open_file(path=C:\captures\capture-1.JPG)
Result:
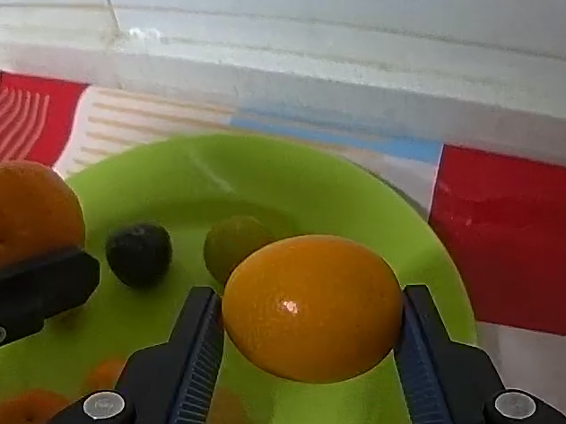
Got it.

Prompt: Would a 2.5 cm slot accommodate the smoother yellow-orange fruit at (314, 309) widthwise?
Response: No.

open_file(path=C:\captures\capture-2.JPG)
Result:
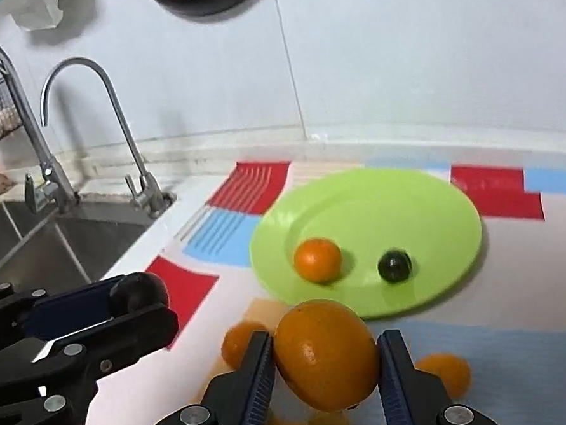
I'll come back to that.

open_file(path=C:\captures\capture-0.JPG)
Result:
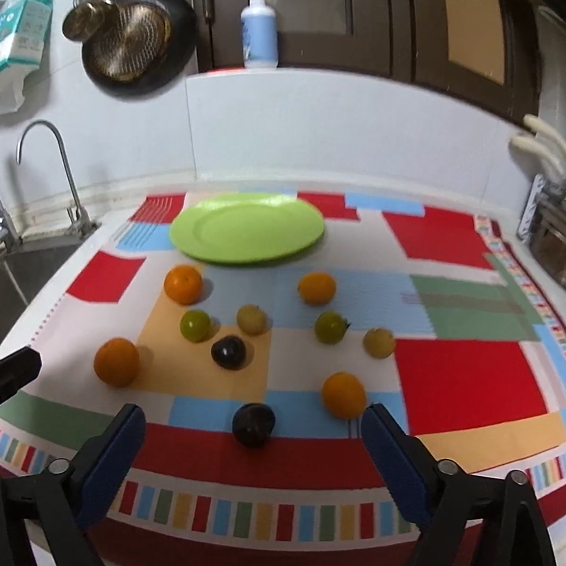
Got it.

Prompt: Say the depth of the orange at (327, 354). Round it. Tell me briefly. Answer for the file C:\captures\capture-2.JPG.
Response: It's about 10 cm away.

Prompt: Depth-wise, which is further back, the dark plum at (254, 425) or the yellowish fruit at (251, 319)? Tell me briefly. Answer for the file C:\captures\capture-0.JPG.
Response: The yellowish fruit is deeper.

